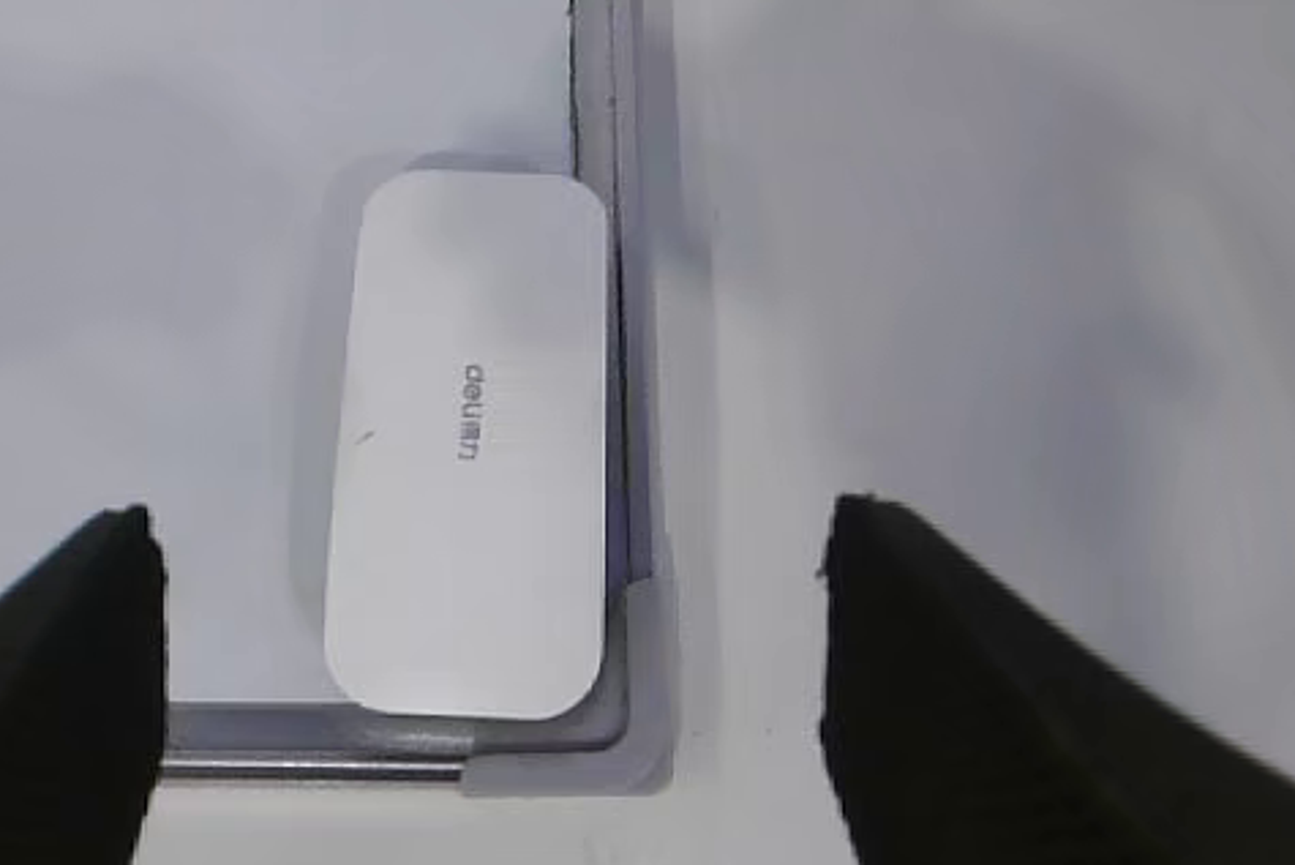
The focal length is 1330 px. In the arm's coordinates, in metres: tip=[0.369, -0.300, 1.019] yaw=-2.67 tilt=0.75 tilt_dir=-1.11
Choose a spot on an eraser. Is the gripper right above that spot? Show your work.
Eraser: at (464, 443)
Where the gripper would land: (469, 688)
Error right in the image: about -0.001 m
Error up in the image: about 0.053 m
Image right, in the arm's axes = (cos(yaw), sin(yaw)) = (cos(-2.67), sin(-2.67)) = (-0.891, -0.454)
Image up, in the arm's axes = (-sin(yaw), cos(yaw)) = (0.454, -0.891)
Move = error right * image right + error up * image up = -0.001 * (-0.891, -0.454) + 0.053 * (0.454, -0.891) = (0.025, -0.047) m
Target = tip + move = (0.369, -0.300) + (0.025, -0.047) = (0.394, -0.347) m
Distance to move = sqrt(0.025^2 + (-0.047)^2) = 0.053 m
Lined up (within 0.02 m)? 0.053 >= 0.02, so no
